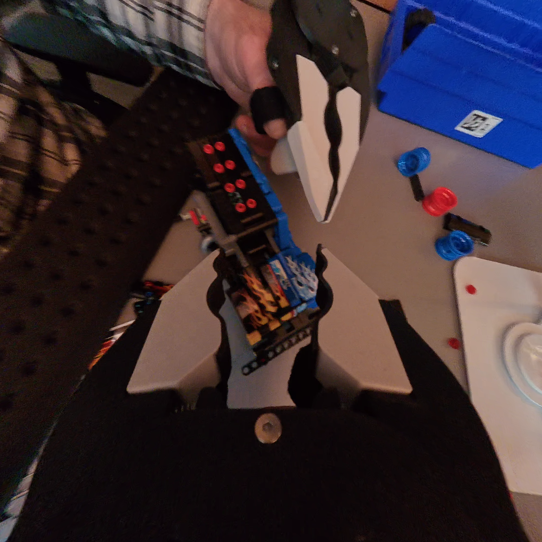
Guess how far the point at column 304, row 115 is from the lens.
a) 14.5 centimetres
b) 5.1 centimetres
c) 8.6 centimetres
d) 24.5 centimetres
-> a)
Guess how far the red wheel near column 439, row 201 is from the lens.
a) 56.9 centimetres
b) 111.2 centimetres
c) 217.3 centimetres
d) 29.1 centimetres
-> d)
Guess how far the grey table near column 381, row 249 is from the lens.
a) 53.7 centimetres
b) 26.5 centimetres
c) 6.4 centimetres
d) 13.1 centimetres
-> b)
